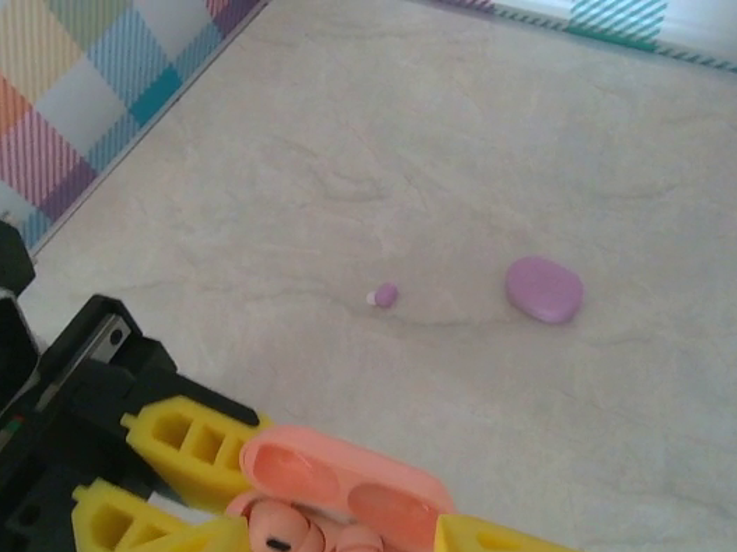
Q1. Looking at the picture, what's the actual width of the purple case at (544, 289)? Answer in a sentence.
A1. It measures about 5.9 cm.

